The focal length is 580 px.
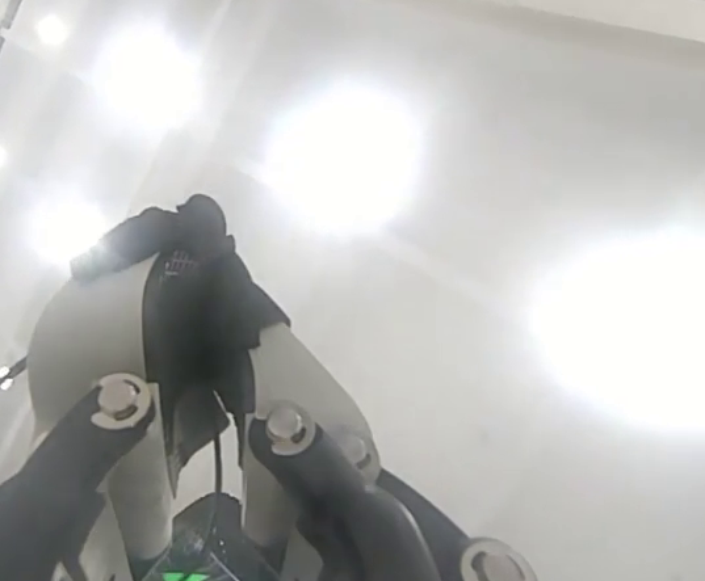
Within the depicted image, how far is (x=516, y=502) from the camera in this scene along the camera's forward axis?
233.0 centimetres

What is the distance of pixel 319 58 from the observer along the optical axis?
3.058 metres

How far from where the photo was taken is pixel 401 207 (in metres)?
2.715

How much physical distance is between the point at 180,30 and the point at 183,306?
388.8 centimetres

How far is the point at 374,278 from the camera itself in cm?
272.3

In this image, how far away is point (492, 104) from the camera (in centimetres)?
266.5

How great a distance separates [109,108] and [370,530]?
4.216 m

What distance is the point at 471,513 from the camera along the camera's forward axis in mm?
2365

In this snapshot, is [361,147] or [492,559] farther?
[361,147]

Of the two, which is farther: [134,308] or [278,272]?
[278,272]

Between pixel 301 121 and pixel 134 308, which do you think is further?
pixel 301 121

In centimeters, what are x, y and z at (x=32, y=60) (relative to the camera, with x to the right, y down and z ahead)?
(-272.0, -196.4, 441.5)

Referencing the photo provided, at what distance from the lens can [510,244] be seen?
2.498 metres

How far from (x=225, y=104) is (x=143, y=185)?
707mm

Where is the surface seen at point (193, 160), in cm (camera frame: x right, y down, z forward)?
(-95.0, -76.8, 327.2)

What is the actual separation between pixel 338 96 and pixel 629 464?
6.390 feet

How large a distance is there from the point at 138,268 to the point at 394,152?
2.644 metres

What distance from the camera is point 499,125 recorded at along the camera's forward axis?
2636mm

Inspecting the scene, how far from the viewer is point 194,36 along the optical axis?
3404 millimetres

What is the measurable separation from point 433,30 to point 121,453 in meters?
2.996

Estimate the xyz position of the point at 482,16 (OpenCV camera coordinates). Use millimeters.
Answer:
(494, -1156, 2620)
